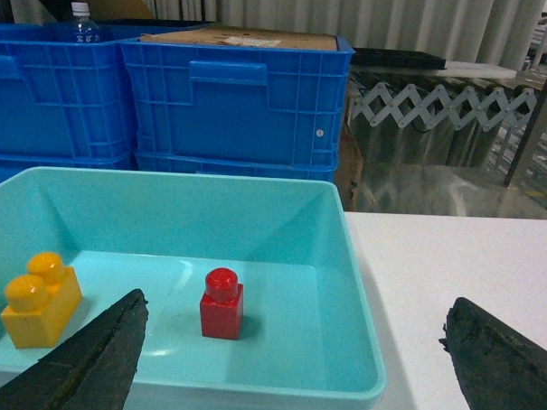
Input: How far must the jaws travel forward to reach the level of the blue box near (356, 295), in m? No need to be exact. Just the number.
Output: 0.09
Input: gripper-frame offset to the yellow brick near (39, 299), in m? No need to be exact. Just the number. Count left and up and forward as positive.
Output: [0.18, -0.12, 0.13]
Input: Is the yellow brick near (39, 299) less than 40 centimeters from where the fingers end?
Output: yep
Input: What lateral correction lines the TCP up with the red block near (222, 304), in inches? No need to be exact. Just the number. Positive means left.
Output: 2
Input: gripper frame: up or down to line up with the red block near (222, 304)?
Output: down
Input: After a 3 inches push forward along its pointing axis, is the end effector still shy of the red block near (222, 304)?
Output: yep
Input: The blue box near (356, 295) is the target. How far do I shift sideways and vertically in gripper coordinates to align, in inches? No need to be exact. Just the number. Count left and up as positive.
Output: [-2, -3]
